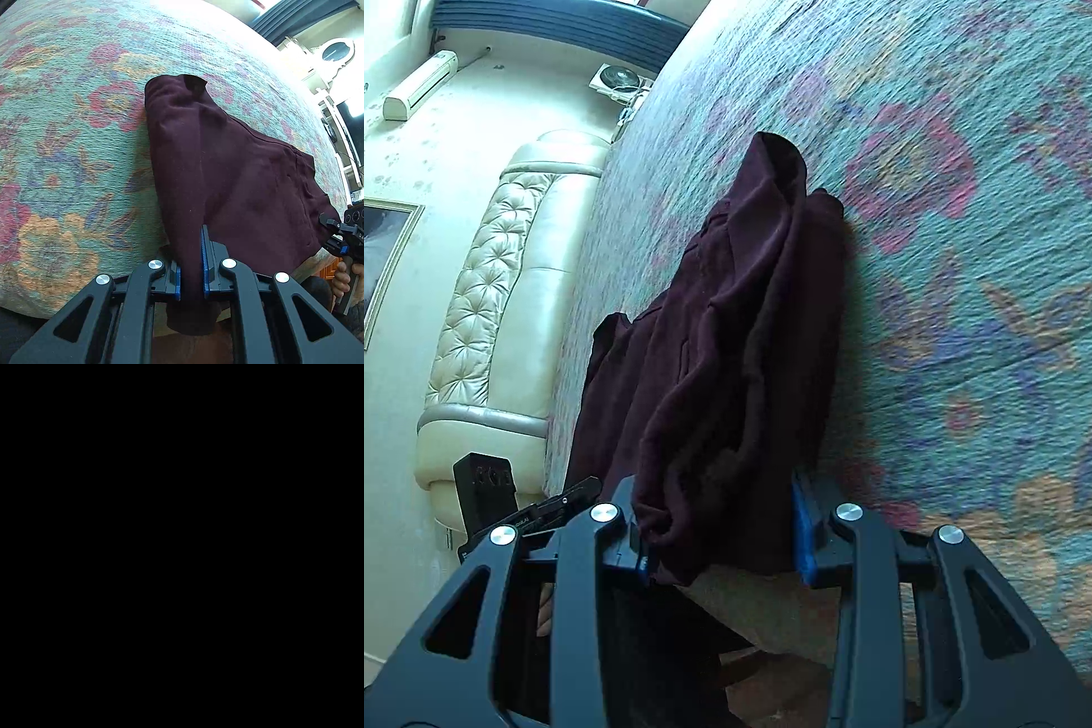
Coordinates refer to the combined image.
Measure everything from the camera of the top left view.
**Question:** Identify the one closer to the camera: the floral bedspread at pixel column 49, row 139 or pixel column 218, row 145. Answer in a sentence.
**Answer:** The floral bedspread at pixel column 49, row 139 is nearer.

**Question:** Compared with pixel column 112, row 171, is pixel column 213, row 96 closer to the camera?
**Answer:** no

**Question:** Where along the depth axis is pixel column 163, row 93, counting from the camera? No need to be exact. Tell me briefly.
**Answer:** Estimated at 14 cm.

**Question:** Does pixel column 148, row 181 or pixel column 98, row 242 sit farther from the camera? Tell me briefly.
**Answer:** Pixel column 148, row 181, by depth.

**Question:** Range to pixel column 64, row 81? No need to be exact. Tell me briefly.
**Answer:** Around 14 cm.

